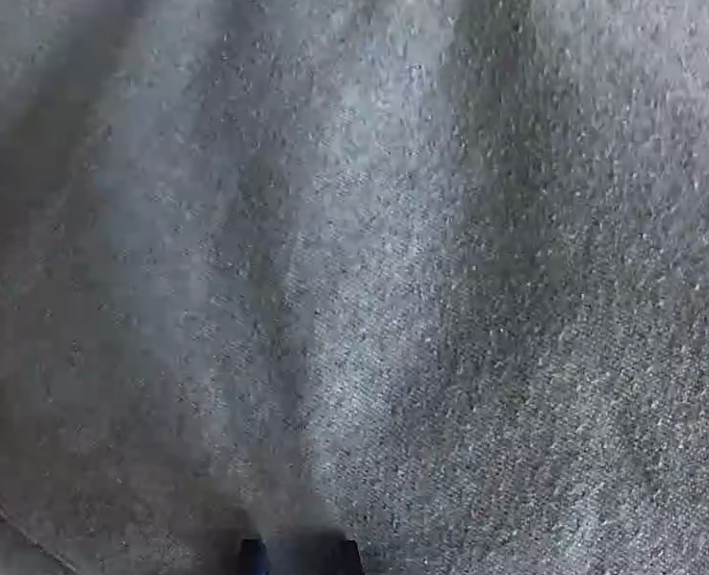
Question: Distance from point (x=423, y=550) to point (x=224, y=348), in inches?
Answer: 2.5 in

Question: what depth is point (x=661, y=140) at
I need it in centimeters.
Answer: 12.6 cm

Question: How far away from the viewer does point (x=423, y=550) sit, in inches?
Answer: 4.5 in

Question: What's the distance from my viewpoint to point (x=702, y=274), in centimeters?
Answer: 11.5 cm

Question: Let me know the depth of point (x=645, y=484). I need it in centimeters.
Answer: 10.7 cm

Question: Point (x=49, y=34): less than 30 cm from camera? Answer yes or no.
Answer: yes

